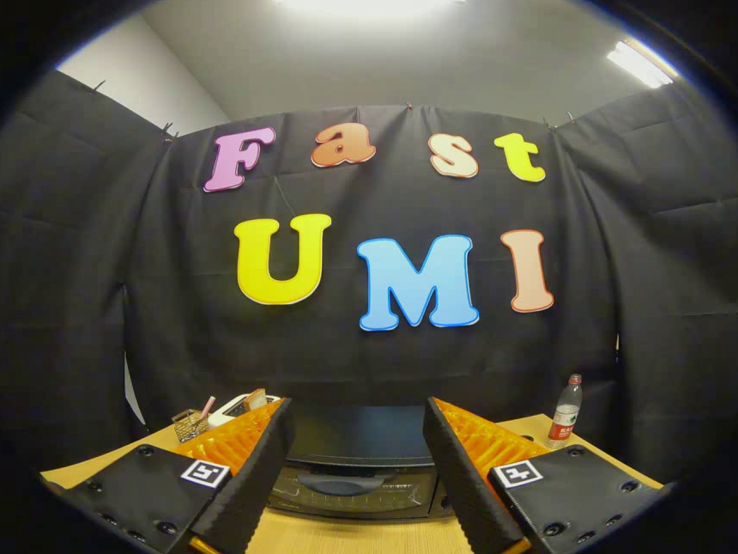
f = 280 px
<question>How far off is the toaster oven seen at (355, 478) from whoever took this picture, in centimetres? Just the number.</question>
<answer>25.8</answer>
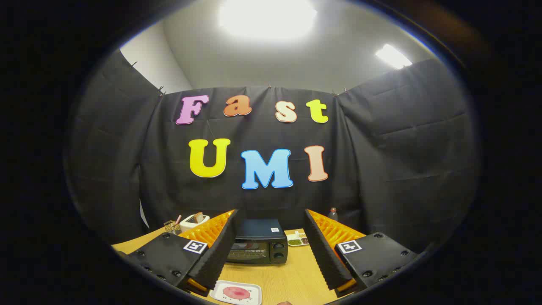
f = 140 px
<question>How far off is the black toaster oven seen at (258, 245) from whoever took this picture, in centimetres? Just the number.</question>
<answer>38.4</answer>
